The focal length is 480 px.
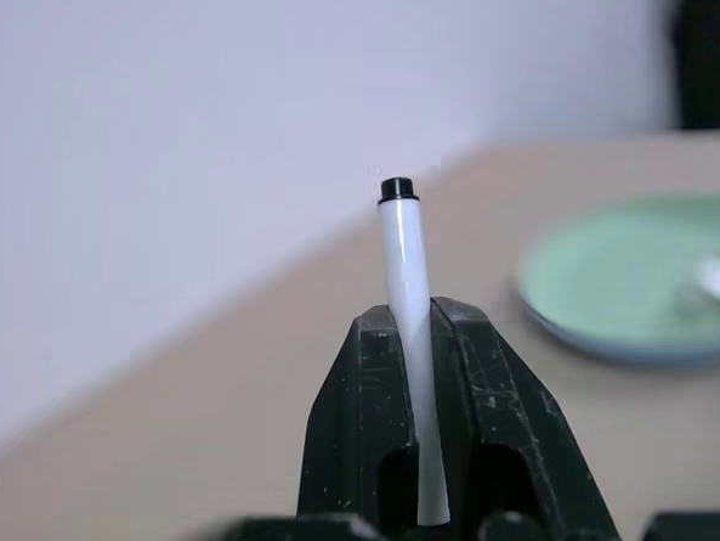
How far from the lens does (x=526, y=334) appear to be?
0.39 metres

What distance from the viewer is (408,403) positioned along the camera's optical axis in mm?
66

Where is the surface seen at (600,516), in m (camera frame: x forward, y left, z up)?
(0.057, -0.029, -0.029)

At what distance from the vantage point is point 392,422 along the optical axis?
6.3 cm

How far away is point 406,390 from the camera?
0.07 m

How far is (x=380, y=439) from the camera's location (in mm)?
61

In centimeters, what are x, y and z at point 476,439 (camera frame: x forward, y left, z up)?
(6.1, -1.5, -2.1)

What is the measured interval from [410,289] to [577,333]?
0.29 meters

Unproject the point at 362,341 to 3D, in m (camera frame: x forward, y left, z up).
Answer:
(0.077, 0.000, -0.011)

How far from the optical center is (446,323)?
0.265 feet

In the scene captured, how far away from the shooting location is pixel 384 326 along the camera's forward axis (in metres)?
0.08

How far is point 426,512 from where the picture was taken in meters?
0.08

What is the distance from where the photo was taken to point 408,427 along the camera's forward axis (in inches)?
2.45

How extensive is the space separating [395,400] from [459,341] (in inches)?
0.62
